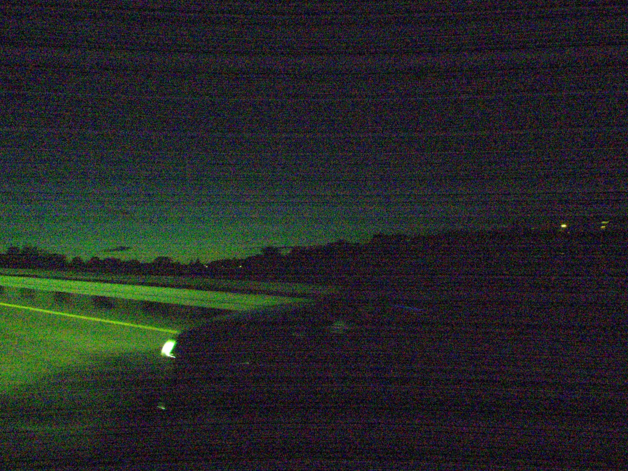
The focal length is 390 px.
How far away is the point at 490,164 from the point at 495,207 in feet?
1.97

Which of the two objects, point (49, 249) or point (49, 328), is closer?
point (49, 328)

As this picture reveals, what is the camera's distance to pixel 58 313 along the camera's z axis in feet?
28.7

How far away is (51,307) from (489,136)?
33.6 feet

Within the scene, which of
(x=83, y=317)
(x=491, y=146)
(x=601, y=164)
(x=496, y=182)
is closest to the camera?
(x=601, y=164)

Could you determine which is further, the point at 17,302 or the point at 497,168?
the point at 17,302

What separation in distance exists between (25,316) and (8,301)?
305 centimetres

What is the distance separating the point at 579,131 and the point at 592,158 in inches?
6.8

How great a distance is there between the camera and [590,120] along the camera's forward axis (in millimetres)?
1806

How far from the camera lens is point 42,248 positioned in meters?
68.4

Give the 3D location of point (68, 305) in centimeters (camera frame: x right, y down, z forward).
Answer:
(-644, 176, 997)

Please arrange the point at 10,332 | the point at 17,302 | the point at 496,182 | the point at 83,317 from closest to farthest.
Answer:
the point at 496,182, the point at 10,332, the point at 83,317, the point at 17,302

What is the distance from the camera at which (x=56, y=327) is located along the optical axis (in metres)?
7.20

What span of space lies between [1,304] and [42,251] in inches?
2793

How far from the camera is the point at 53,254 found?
6973 cm

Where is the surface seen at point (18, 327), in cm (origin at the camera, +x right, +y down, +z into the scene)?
(-562, 168, 721)

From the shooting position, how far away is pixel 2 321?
25.4 feet

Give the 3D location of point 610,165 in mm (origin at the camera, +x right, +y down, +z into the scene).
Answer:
(1346, -307, 1780)

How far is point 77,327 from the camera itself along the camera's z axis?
718 cm

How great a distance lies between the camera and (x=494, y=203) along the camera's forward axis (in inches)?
209

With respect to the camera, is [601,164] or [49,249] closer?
[601,164]

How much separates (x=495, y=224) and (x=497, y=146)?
106cm

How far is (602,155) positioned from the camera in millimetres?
1903
